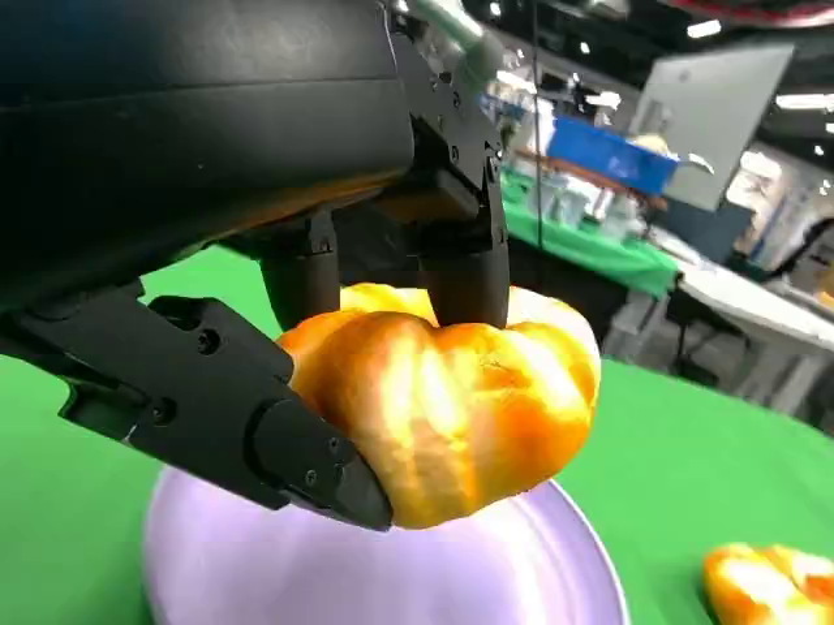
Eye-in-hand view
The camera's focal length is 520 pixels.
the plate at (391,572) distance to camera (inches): 8.5
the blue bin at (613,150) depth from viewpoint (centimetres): 93.8
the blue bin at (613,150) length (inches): 9.1
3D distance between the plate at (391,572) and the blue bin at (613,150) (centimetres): 90.7
